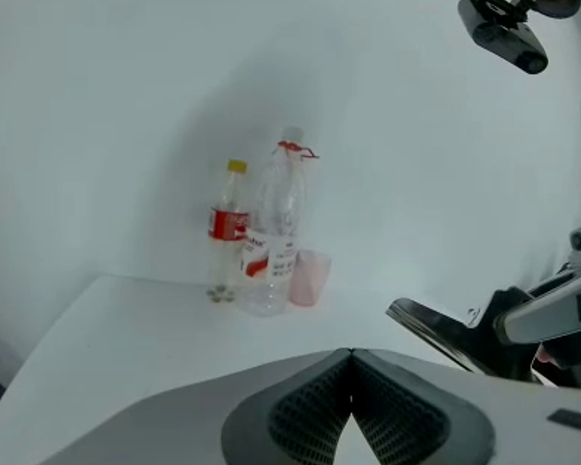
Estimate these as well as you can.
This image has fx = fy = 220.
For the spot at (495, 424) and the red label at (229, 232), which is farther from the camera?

The red label at (229, 232).

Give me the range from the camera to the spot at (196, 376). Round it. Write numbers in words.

Ten inches.

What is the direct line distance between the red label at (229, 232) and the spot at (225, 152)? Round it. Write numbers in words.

Five inches.

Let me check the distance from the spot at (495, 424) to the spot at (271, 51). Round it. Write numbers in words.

Nineteen inches.

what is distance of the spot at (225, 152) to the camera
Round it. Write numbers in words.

Fifteen inches.

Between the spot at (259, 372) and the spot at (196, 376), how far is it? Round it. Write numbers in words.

Nine inches.

